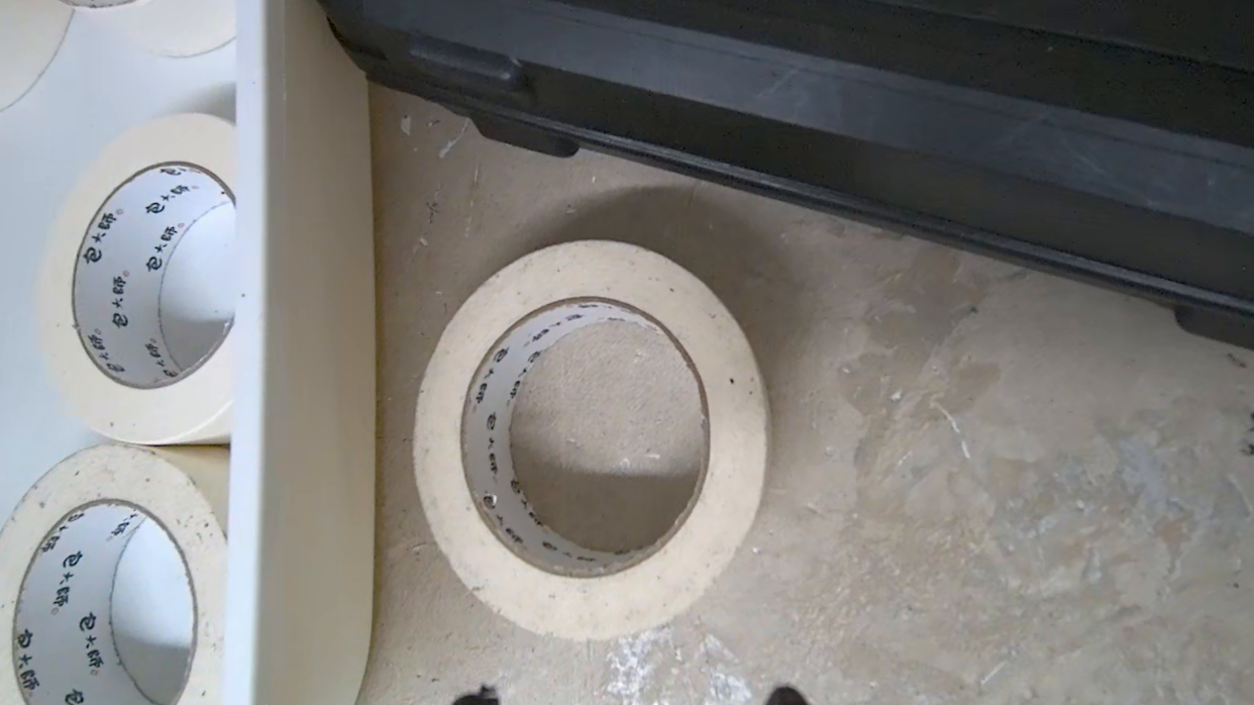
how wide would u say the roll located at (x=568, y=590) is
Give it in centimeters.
11.2
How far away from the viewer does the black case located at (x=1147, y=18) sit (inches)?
5.9
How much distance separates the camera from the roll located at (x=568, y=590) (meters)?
0.205
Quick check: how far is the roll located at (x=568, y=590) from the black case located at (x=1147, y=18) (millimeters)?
197
